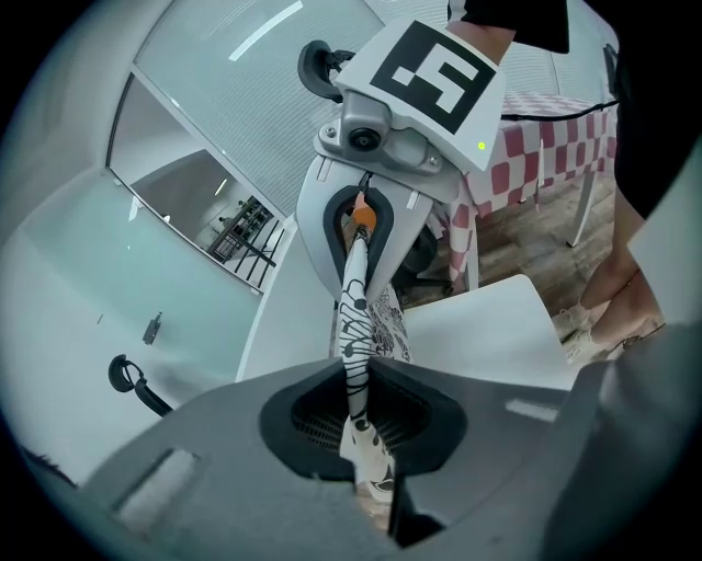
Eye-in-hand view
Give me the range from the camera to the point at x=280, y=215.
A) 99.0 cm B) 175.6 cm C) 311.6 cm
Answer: A) 99.0 cm
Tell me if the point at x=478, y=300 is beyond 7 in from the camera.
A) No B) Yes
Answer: B) Yes
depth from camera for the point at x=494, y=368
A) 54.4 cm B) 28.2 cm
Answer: B) 28.2 cm
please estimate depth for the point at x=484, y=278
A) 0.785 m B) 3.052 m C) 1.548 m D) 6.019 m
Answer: A) 0.785 m
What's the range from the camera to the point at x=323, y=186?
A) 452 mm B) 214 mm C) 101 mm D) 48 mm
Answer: C) 101 mm
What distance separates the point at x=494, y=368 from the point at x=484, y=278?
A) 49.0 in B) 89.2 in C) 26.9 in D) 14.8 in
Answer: C) 26.9 in
